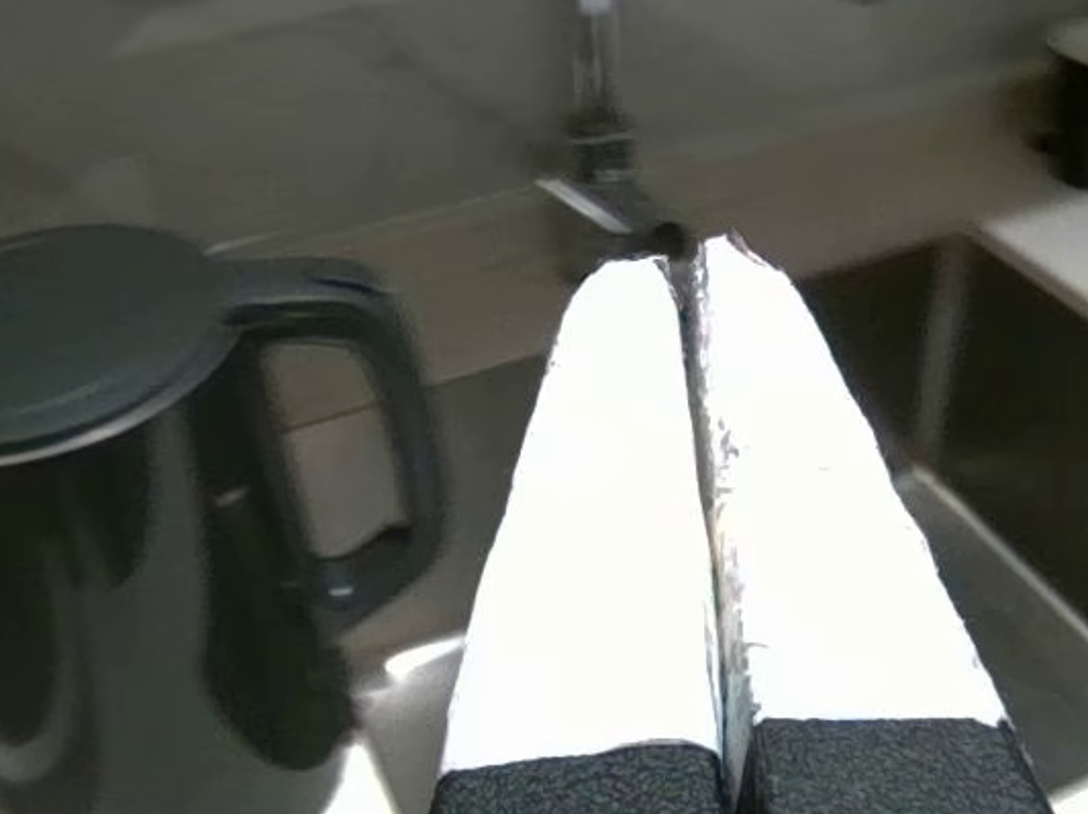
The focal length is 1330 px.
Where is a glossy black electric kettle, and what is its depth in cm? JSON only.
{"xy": [35, 394], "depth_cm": 39.2}
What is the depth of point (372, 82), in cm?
77.3
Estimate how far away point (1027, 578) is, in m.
0.908
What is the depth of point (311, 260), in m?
0.449
